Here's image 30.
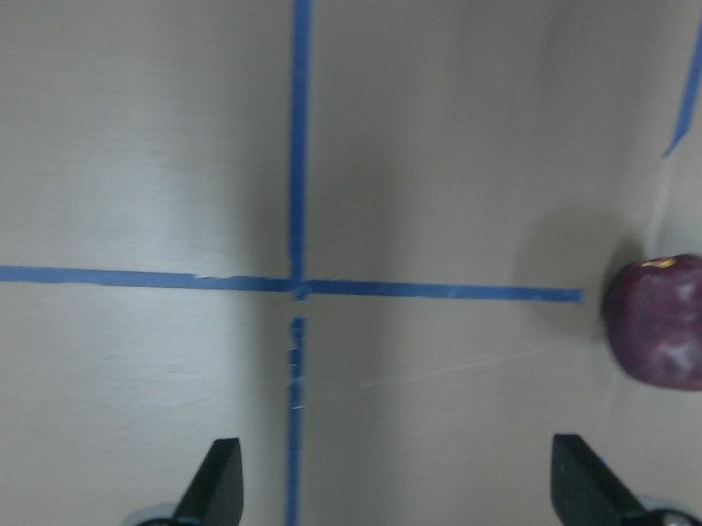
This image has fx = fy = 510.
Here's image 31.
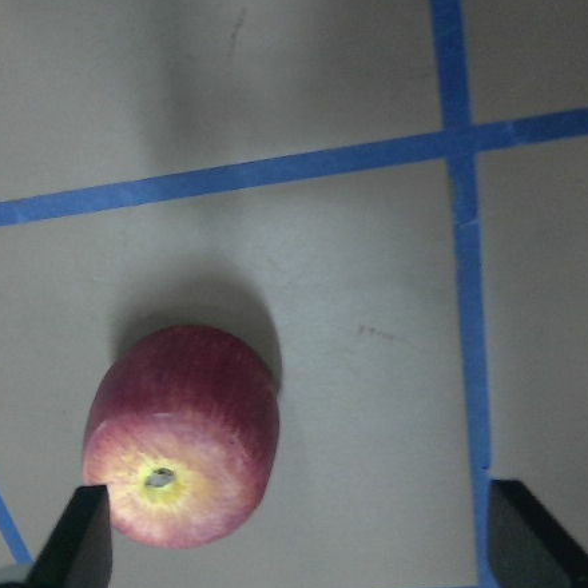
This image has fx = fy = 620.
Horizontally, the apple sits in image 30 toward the right.
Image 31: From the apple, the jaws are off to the right as seen in the photo.
